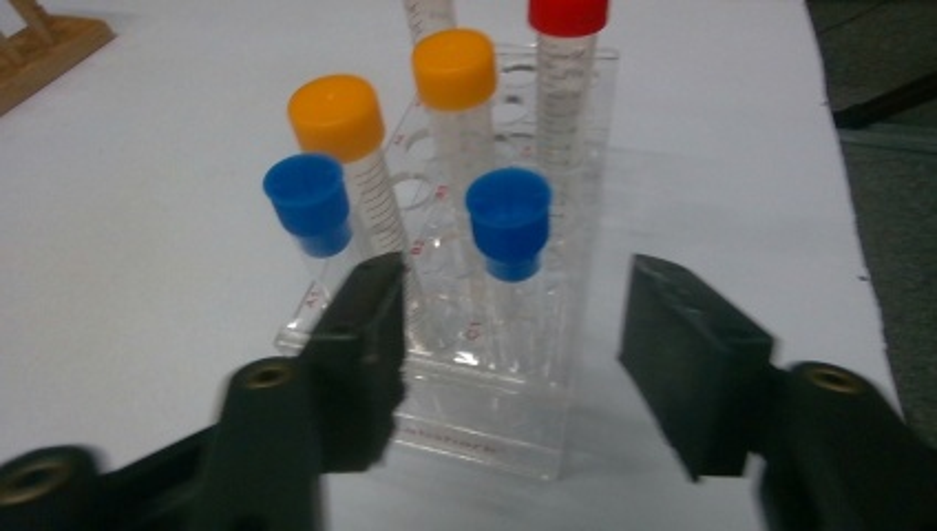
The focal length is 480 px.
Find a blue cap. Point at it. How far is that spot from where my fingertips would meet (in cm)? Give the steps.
Where the fingertips would meet: at (505, 293), depth ~ 11.2 cm
Blue cap: at (509, 193), depth ~ 9.3 cm
Forward = object depth - fingertip depth = 9.3 - 11.2 = -1.9 cm
Right of the fingertips ~ -0.1 cm
Down from the fingertips ~ -2.0 cm
Distance = sqrt(forward**2 + right**2 + down**2) = sqrt((-1.9)**2 + (-0.1)**2 + (-2.0)**2) = 2.8 cm
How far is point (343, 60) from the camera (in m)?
0.355
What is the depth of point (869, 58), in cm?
129.1
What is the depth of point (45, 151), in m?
0.321
